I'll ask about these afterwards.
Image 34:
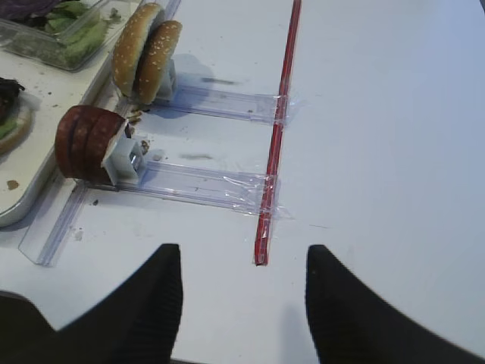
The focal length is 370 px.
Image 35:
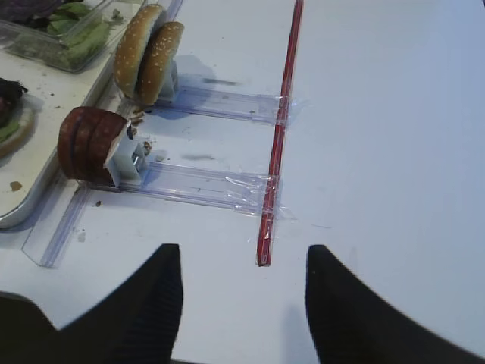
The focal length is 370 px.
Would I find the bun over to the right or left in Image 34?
left

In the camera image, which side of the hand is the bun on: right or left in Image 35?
left

